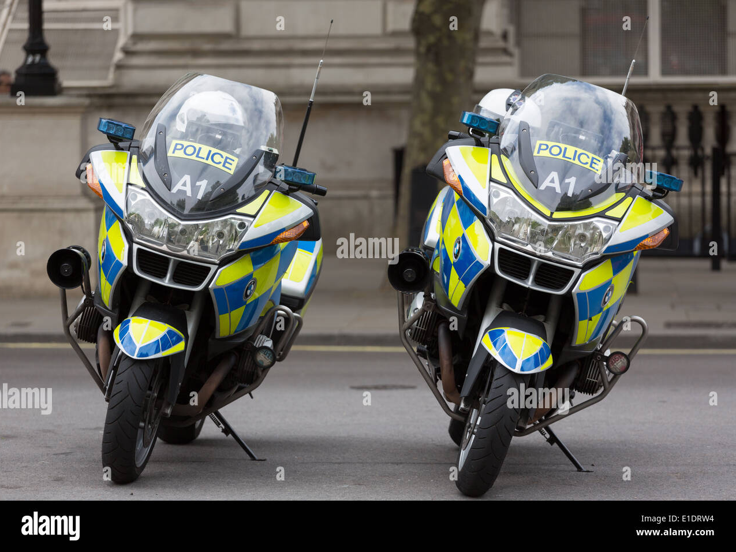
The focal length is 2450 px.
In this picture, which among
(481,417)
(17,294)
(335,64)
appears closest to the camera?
(481,417)

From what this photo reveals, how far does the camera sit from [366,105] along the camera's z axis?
125 feet

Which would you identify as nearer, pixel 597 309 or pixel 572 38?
pixel 597 309

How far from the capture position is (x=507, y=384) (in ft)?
34.1

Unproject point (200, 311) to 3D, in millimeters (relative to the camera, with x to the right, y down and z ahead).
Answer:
(-766, 162, 11187)

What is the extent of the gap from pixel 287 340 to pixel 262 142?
124 centimetres

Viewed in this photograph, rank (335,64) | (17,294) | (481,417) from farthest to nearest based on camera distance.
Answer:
(335,64), (17,294), (481,417)

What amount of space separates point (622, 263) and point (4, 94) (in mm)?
18790

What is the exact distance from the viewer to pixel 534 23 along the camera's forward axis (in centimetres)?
4428

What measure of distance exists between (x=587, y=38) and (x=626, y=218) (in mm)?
33846

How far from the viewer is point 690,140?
3694 centimetres

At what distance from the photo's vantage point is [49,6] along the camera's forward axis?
3994cm

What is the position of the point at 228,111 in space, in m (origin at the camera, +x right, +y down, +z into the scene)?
(-0.66, -0.78, 11.61)

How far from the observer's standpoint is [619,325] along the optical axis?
39.4ft

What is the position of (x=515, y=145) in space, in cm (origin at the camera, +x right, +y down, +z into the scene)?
(67, -60, 1125)

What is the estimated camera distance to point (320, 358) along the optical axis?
21.1m

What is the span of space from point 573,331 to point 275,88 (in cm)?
2709

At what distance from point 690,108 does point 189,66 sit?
317 inches

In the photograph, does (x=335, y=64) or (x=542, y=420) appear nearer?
(x=542, y=420)

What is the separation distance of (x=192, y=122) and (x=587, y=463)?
2962 mm

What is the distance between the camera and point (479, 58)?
125 feet

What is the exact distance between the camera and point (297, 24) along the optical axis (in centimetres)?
3837

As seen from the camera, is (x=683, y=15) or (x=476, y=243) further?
(x=683, y=15)
